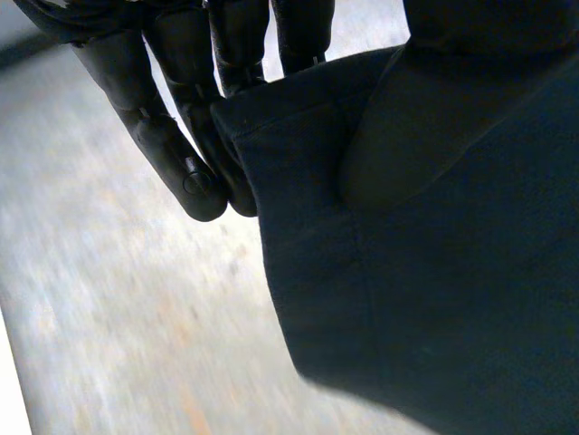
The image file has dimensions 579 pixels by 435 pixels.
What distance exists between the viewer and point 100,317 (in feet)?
1.999

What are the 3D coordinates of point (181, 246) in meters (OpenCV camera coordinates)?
(-0.197, 0.046, 0.641)

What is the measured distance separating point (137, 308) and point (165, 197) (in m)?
0.211

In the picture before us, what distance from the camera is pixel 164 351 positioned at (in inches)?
22.58

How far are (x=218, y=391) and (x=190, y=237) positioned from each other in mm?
263

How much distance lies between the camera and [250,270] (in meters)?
0.611

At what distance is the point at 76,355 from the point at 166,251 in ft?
0.733

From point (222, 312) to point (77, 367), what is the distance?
25.7 cm

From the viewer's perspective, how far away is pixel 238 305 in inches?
23.21

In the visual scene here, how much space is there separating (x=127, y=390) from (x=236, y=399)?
0.180 meters

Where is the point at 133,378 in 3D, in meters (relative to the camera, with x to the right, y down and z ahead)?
(-0.251, 0.252, 0.563)

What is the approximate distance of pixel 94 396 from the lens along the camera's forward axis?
56.3 cm

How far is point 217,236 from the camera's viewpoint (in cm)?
64.1

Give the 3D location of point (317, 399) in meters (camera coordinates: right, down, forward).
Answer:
(0.039, 0.263, 0.521)

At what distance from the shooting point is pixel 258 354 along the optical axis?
1.822ft

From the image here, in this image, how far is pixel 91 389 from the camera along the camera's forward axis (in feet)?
1.861

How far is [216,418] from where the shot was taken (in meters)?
0.523

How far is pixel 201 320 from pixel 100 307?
0.612 feet
